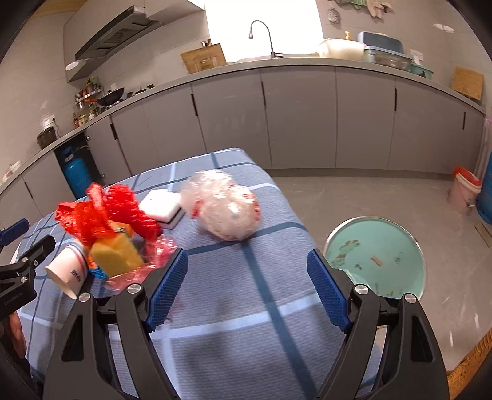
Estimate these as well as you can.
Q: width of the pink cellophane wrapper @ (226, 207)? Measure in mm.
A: 65 mm
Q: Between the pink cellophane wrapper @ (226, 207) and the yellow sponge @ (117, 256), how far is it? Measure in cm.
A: 12.9 cm
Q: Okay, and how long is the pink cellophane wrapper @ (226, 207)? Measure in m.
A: 0.106 m
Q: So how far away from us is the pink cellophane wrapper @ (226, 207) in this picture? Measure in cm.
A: 19.3 cm
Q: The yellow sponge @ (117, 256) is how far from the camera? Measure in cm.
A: 15.7 cm
